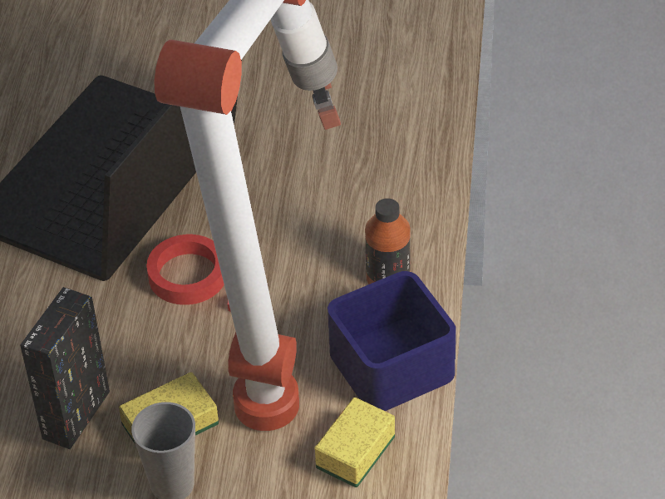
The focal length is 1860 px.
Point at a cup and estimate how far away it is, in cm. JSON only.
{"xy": [166, 448], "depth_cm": 219.8}
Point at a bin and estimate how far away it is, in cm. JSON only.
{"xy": [391, 340], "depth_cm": 234.6}
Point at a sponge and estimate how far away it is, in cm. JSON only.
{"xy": [355, 442], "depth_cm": 219.1}
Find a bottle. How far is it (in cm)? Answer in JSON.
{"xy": [386, 242], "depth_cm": 233.8}
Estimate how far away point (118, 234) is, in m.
2.39
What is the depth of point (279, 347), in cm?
218.3
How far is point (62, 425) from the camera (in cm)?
221.4
